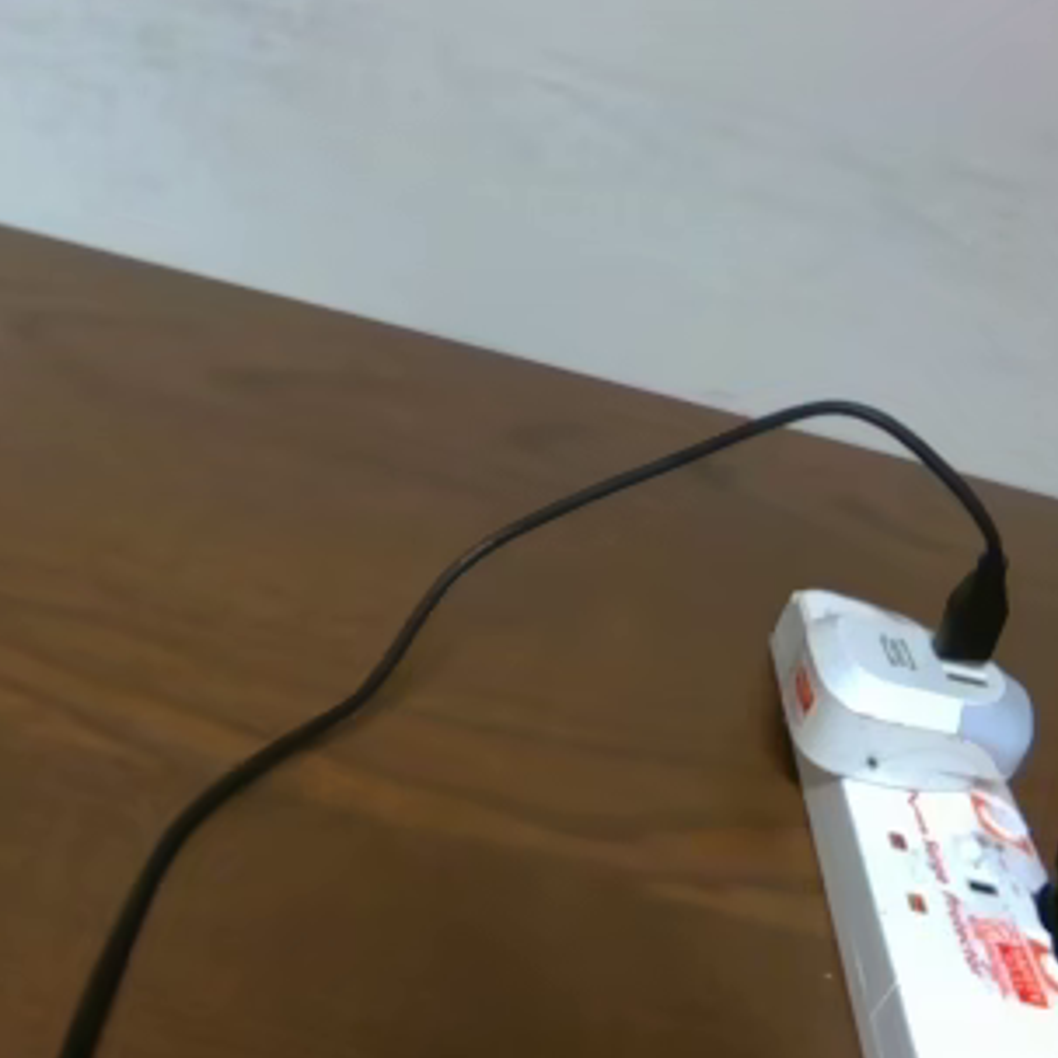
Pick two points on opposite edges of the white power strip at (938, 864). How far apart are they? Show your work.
Real span: about 5.9 cm
Endpoints: (827, 887), (1033, 846)
Apparent span = sqrt((1033 - 827)^2 + (887 - 846)^2) = 210 px
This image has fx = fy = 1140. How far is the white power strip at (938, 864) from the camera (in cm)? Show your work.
Depth = focal length * real span / apparent span = 1140 * 5.9 / 210 = 32.0 cm
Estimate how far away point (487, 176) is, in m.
0.576
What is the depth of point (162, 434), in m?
0.463
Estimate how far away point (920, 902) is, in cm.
29.7
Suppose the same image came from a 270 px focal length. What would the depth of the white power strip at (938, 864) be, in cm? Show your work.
Depth = focal length * real span / apparent span = 270 * 5.9 / 210 = 7.6 cm
